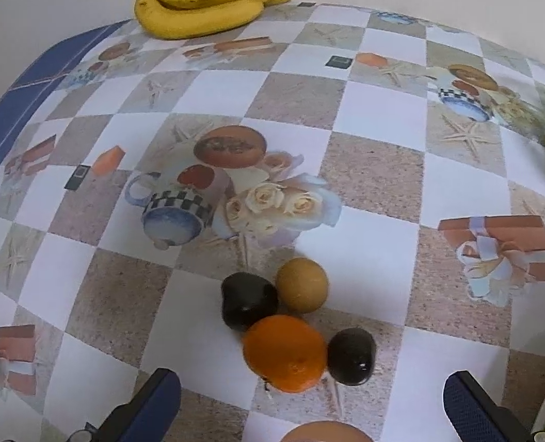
how far between the dark plum located at [249, 301] and the table located at [377, 173]
Give it in inches. Answer in JSON. Answer: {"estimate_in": 4.5}
how far between pixel [163, 342] and the orange located at [285, 352]
Give it in inches. Answer in JSON. Answer: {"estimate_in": 3.0}
how far between the tan round fruit located at [303, 284] and pixel [436, 139]
Give it in inches. Answer in JSON. Answer: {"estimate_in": 5.9}
how far between pixel [210, 117] and pixel [291, 35]
Give it in inches. Answer in JSON. Answer: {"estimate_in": 5.7}
